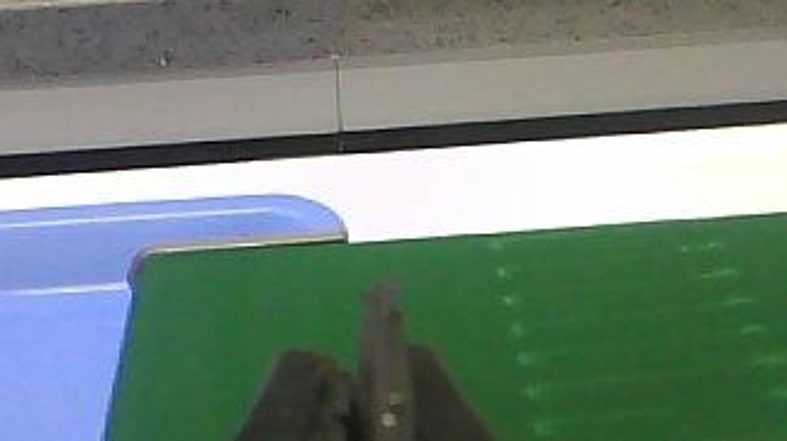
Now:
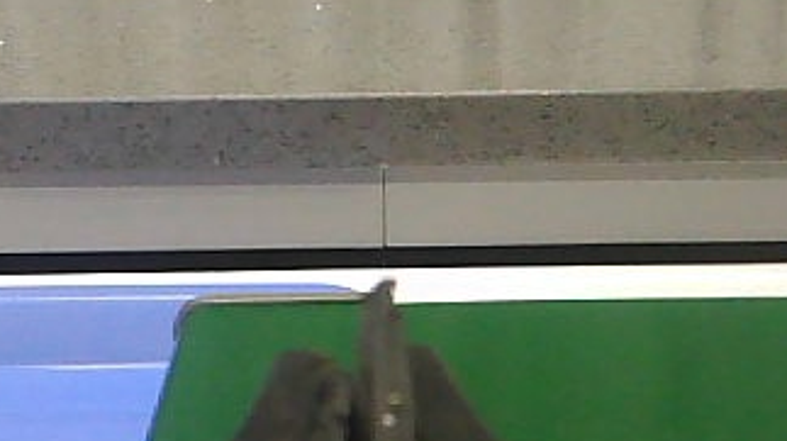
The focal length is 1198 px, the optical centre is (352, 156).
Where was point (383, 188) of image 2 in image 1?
[337, 75]
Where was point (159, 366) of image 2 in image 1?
[121, 292]
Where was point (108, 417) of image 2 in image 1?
[73, 347]
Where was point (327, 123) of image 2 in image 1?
[274, 16]
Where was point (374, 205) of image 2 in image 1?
[328, 92]
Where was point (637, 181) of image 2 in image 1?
[593, 56]
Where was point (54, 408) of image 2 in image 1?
[19, 339]
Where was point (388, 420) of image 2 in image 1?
on the gripper
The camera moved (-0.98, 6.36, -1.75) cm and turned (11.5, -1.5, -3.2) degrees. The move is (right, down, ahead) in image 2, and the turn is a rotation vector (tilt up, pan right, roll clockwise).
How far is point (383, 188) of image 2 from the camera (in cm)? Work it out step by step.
Match in image 1: (337, 75)
Lens distortion: small
With the camera's turn undone = (337, 75) rotated by (-11.5, 1.5, 3.2) degrees = (366, 317)
Parallax in y = 317 - 188 = 129 px
Pixels from centre = 317 - 156 = 161 px
Depth = (focal length * move down - pixels from centre * move ahead) / parallax = (1198 * 6.36 - 161 * (-1.75)) / 129 = (7619.28 - (-281.75)) / 129 = 7901.03 / 129 = 61.2 cm
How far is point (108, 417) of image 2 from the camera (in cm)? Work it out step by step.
Match in image 1: (73, 347)
Lens distortion: small
With the camera's turn undone = (73, 347) rotated by (-11.5, 1.5, 3.2) degrees = (74, 587)
Parallax in y = 587 - 417 = 170 px
Pixels from centre = 587 - 156 = 431 px
Depth = (focal length * move down - pixels from centre * move ahead) / parallax = (1198 * 6.36 - 431 * (-1.75)) / 170 = (7619.28 - (-754.25)) / 170 = 8373.53 / 170 = 49.3 cm
